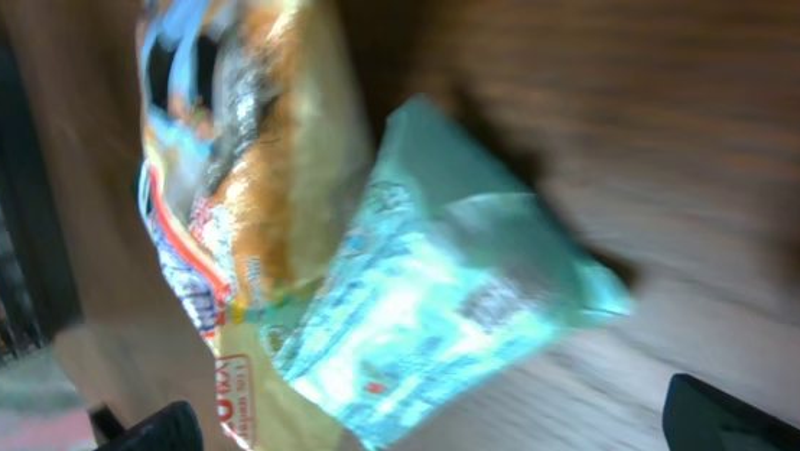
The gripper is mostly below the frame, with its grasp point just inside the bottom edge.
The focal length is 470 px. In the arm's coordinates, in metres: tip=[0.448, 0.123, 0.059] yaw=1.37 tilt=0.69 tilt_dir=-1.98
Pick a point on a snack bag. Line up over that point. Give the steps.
Snack bag: pixel (256, 143)
Spot straight below the gripper: (518, 350)
Offset right in the picture ≈ -0.054 m
Offset up in the picture ≈ 0.054 m
Picture right, in the arm's axes = (cos(yaw), sin(yaw)) = (cos(1.37), sin(1.37)) = (0.199, 0.980)
Picture up, in the arm's axes = (-sin(yaw), cos(yaw)) = (-0.980, 0.199)
Move = offset right × picture right + offset up × picture up = -0.054 × (0.199, 0.980) + 0.054 × (-0.980, 0.199) = (-0.064, -0.042) m
Target = tip + move = (0.448, 0.123) + (-0.064, -0.042) = (0.384, 0.081) m
Length of the move = √((-0.064)² + (-0.042)²) = 0.077 m
Lined up before the move (within 0.02 m)? 0.077 ≥ 0.02, so no
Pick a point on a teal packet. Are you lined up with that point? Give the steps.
Teal packet: pixel (461, 282)
Spot straight below the gripper: (518, 350)
Offset right in the picture ≈ -0.014 m
Offset up in the picture ≈ 0.019 m
Picture right, in the arm's axes = (cos(yaw), sin(yaw)) = (cos(1.37), sin(1.37)) = (0.199, 0.980)
Picture up, in the arm's axes = (-sin(yaw), cos(yaw)) = (-0.980, 0.199)
Move = offset right × picture right + offset up × picture up = -0.014 × (0.199, 0.980) + 0.019 × (-0.980, 0.199) = (-0.021, -0.010) m
Target = tip + move = (0.448, 0.123) + (-0.021, -0.010) = (0.427, 0.113) m
Length of the move = √((-0.021)² + (-0.010)²) = 0.023 m
Lined up (within 0.02 m)? 0.023 ≥ 0.02, so no
